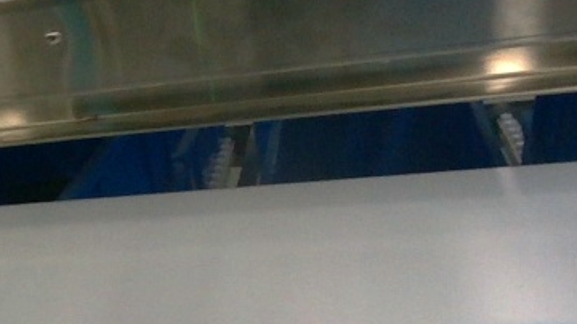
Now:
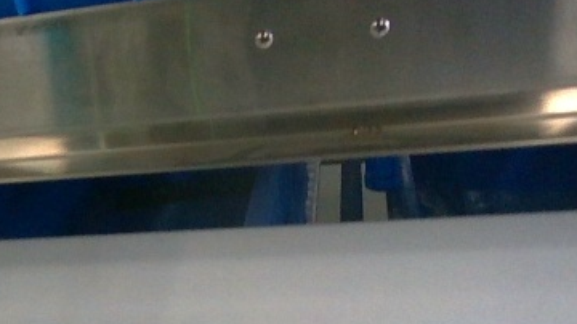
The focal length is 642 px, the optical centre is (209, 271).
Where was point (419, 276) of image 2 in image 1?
[142, 242]
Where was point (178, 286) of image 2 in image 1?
out of view
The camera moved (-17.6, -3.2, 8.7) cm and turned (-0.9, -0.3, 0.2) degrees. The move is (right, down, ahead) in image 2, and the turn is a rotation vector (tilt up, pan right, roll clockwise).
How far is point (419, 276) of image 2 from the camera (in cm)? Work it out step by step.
Match in image 1: (142, 242)
Lens distortion: small
Without the rotation = (142, 242) rotated by (0.9, 0.3, -0.2) degrees = (145, 232)
Parallax in x = 145 - 419 = -274 px
Pixels from centre = 145 - 209 = -64 px
Depth = (focal length * move right - pixels from centre * move ahead) / parallax = (642 * (-17.6) - (-64) * 8.7) / (-274) = (-11299.2 - (-556.8)) / (-274) = -10742.4 / (-274) = 39.2 cm
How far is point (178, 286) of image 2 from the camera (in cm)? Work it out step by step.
Match in image 1: out of view, so can't triangulate
Depth: about 42.3 cm
